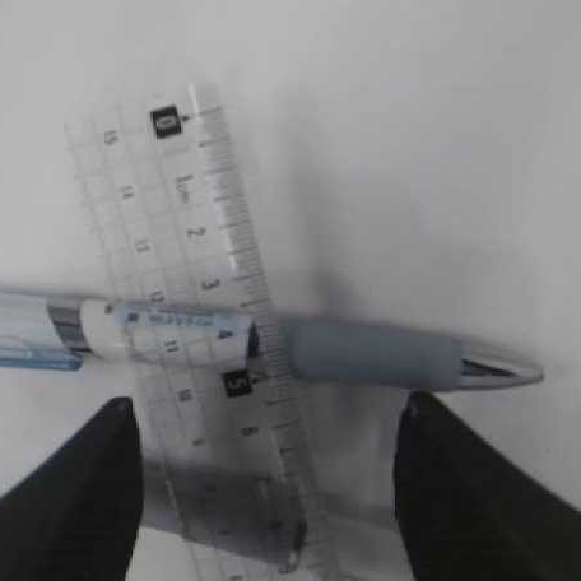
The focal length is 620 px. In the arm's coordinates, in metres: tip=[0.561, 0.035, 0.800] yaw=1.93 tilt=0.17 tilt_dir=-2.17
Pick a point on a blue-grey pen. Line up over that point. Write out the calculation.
Blue-grey pen: pixel (363, 351)
Spot straight below the gripper: (265, 406)
Offset right in the image ~ 0.018 m
Offset up in the image ~ 0.012 m
Image right, in the arm's axes = (cos(yaw), sin(yaw)) = (cos(1.93), sin(1.93)) = (-0.352, 0.936)
Image up, in the arm's axes = (-sin(yaw), cos(yaw)) = (-0.936, -0.352)
Move = offset right * image right + offset up * image up = 0.018 * (-0.352, 0.936) + 0.012 * (-0.936, -0.352) = (-0.018, 0.013) m
Goal = tip + move = (0.561, 0.035) + (-0.018, 0.013) = (0.543, 0.048) m
Length of the move = sqrt((-0.018)**2 + 0.013**2) = 0.022 m
Lined up to begin with (within 0.02 m)? 0.022 >= 0.02, so no
